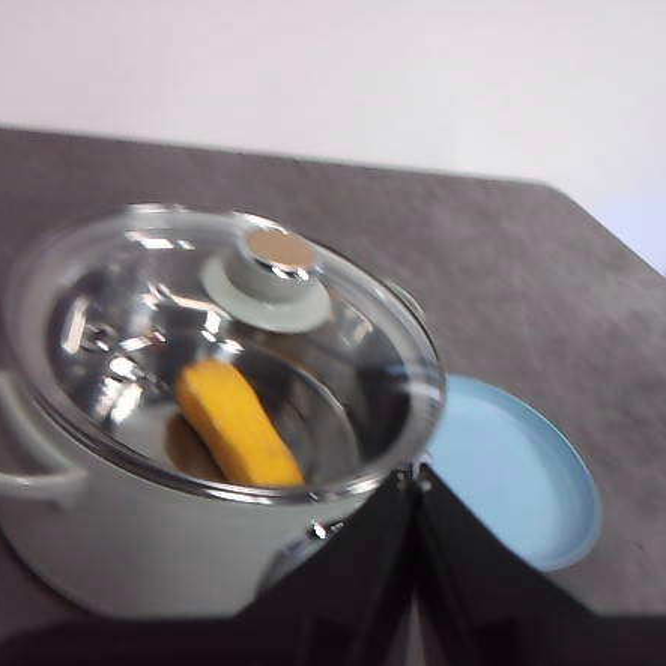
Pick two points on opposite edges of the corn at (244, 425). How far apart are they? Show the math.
True size ~ 3.7 cm
Edge pixels: (209, 449), (264, 412)
Size in the image = sqrt((264 - 209)**2 + (449 - 412)**2) = 66 px
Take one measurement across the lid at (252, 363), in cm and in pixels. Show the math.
True size ~ 22.8 cm
Edge pixels: (10, 283), (434, 424)
Size in the image = sqrt((434 - 10)**2 + (424 - 283)**2) = 447 px
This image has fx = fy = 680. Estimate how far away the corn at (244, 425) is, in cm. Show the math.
Depth = focal length * true size / size in the image = 680 * 3.7 / 66 = 38.1 cm
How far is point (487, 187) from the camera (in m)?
1.095
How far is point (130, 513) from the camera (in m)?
0.298
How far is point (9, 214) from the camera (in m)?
0.586
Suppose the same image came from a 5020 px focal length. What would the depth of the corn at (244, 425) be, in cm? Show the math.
Depth = focal length * true size / size in the image = 5020 * 3.7 / 66 = 281.4 cm
